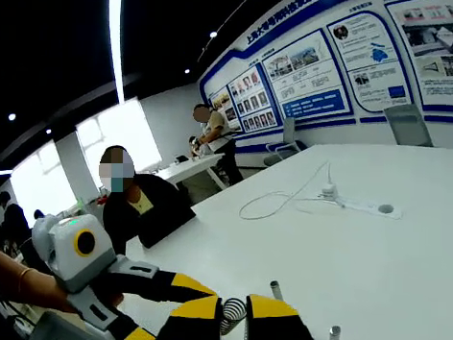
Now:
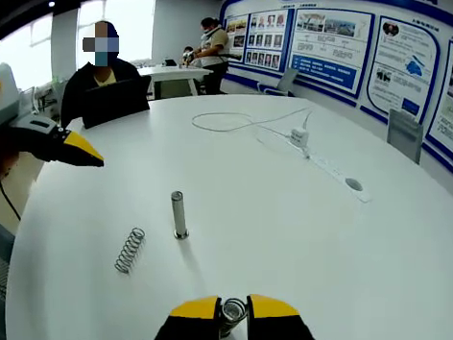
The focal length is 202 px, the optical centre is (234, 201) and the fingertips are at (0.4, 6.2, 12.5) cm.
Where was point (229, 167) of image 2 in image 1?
[293, 245]
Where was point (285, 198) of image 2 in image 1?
[343, 250]
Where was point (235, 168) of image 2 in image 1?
[297, 244]
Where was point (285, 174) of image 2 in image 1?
[334, 231]
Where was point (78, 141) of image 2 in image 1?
[185, 281]
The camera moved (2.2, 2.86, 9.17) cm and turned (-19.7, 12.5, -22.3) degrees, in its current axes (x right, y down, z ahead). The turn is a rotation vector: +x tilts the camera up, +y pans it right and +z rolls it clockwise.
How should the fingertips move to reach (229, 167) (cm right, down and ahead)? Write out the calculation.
In image 1: (293, 245)
Lens distortion: too large to triangulate
Estimated depth ~ 34.0 cm
Right of the camera = (x - centre x) * depth / focal length = (229 - 234) * 34.0 / 202 = -0.8 cm
Down from the camera = (y - centre y) * depth / focal length = (167 - 201) * 34.0 / 202 = -5.7 cm
Offset = (right, down, depth) - fingertips = (-0.8, -5.7, 34.0) - (0.4, 6.2, 12.5) = (-1.2, -11.9, 21.5) cm
If I closed now, would that point be between the fingertips? no
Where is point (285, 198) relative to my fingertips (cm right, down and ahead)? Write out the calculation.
In image 1: (343, 250)
Lens distortion: too large to triangulate
Estimated depth ~ 29.3 cm
Right of the camera = (x - centre x) * depth / focal length = (285 - 234) * 29.3 / 202 = 7.4 cm
Down from the camera = (y - centre y) * depth / focal length = (198 - 201) * 29.3 / 202 = -0.4 cm
Offset = (right, down, depth) - fingertips = (7.4, -0.4, 29.3) - (0.4, 6.2, 12.5) = (7.0, -6.6, 16.8) cm
If I closed now, would that point be between the fingertips? no
